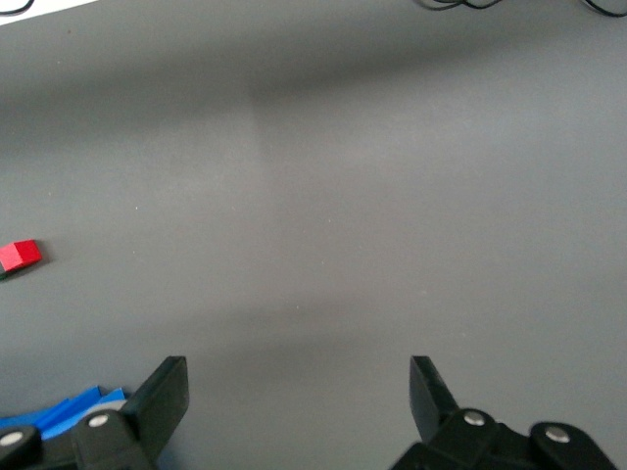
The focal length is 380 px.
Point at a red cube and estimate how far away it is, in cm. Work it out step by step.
Position in the image: (20, 257)
Opposite edges: (12, 243), (22, 268)
Size in pixels = sqrt((22 - 12)^2 + (268 - 243)^2) = 27 px
Actual size: about 4.2 cm
Depth = focal length * actual size / size in pixels = 380 * 4.2 / 27 = 59.1 cm
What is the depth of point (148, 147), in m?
0.575
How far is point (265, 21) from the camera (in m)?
0.535
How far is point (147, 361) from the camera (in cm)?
62.4
